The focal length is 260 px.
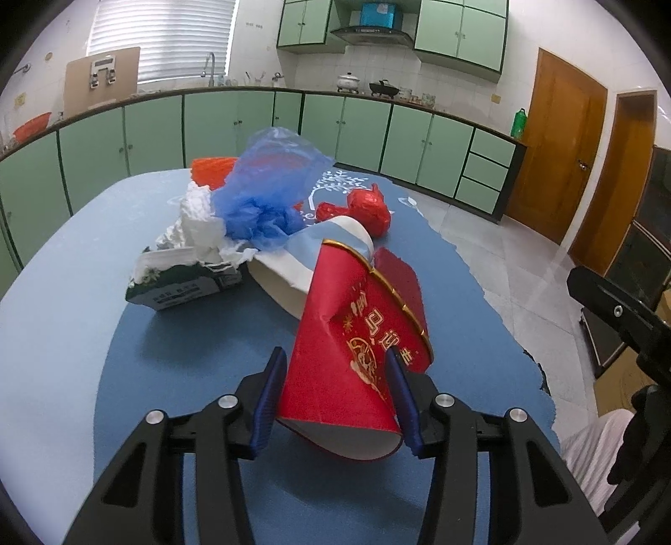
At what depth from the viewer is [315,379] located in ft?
0.27

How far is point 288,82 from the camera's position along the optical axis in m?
2.30

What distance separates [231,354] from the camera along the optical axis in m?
0.14

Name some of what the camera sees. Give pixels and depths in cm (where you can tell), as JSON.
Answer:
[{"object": "blue plastic bag", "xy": [269, 193], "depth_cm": 15.2}, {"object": "green box", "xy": [185, 277], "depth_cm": 12.0}, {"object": "dark red card", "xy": [401, 275]}, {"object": "blue tablecloth", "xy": [84, 302]}, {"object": "red paper cup", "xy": [352, 356], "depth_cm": 8.9}, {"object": "red crumpled bag", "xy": [369, 208], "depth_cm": 23.8}]

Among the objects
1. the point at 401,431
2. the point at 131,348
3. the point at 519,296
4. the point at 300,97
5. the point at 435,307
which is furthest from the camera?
the point at 300,97

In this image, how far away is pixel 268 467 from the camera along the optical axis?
97mm

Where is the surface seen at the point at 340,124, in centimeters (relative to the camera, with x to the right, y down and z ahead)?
(4.4, -148.6, 204.8)

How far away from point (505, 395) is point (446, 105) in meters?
2.69

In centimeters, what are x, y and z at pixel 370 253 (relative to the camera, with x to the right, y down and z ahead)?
(2.5, -2.2, 17.9)

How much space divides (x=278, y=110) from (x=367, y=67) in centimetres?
113.2

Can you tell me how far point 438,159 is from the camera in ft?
5.98

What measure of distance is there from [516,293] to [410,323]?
1.35 meters

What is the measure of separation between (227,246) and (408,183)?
7.251ft

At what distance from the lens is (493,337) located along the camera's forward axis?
0.18 meters

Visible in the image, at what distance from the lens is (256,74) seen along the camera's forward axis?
6.126ft

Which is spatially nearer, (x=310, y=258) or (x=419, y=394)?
(x=419, y=394)

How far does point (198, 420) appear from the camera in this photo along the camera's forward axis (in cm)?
6.2
